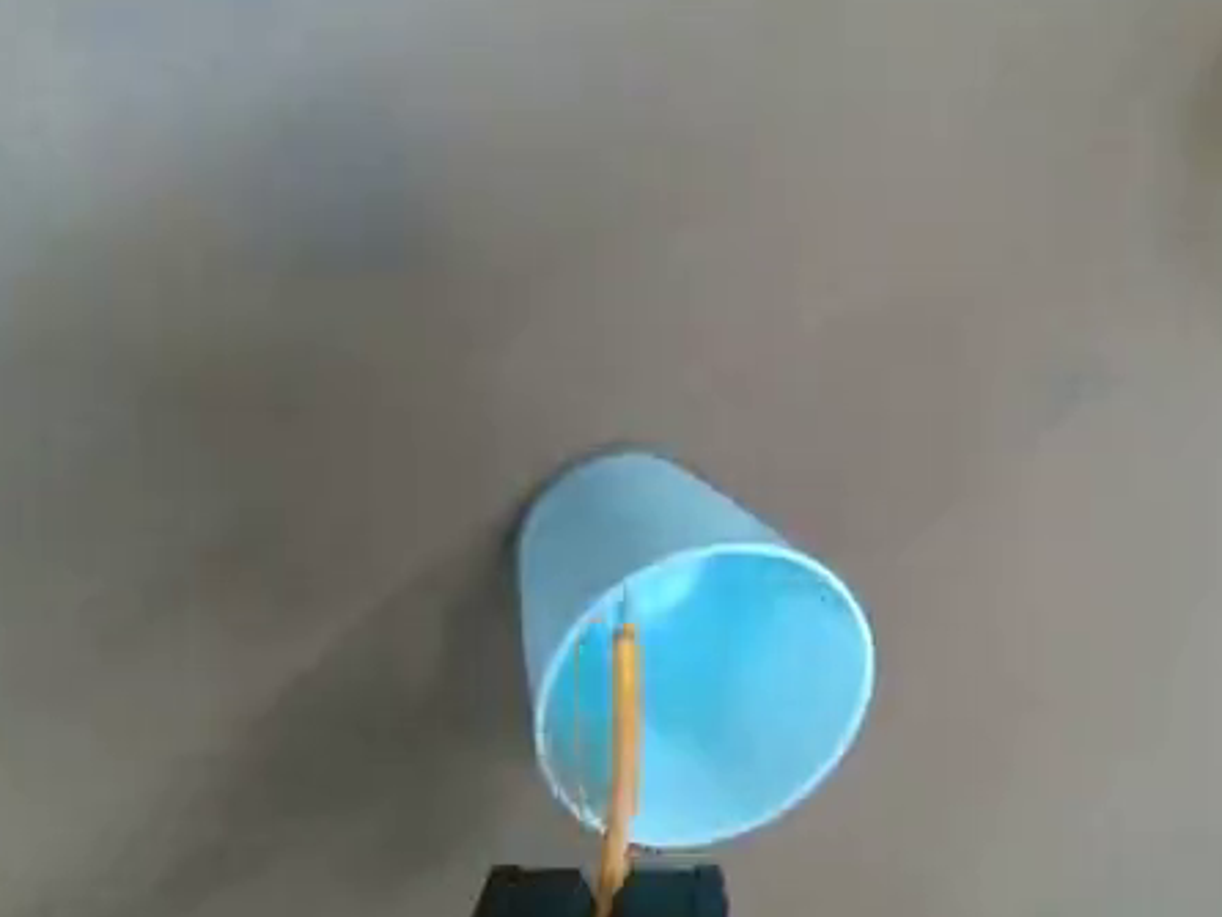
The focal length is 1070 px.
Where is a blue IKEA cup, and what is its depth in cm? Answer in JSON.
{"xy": [696, 646], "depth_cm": 29.5}
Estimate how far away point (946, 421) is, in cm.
32.3
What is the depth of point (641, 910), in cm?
13.2
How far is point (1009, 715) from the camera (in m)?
0.381
